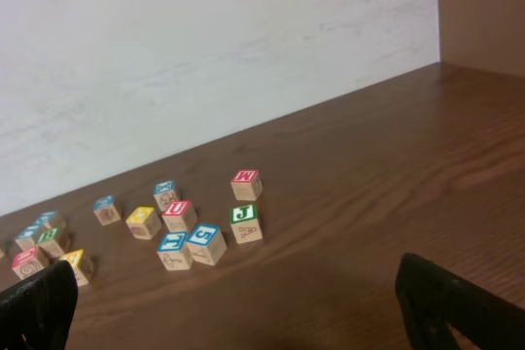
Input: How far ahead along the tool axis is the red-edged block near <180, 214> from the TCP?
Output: Approximately 10 inches.
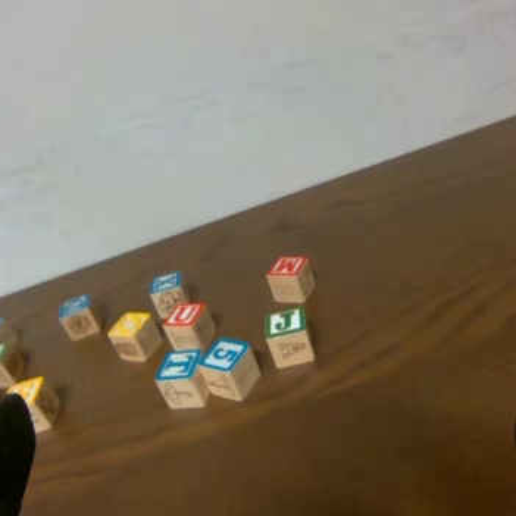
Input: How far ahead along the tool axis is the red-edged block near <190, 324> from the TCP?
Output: Approximately 10 inches.
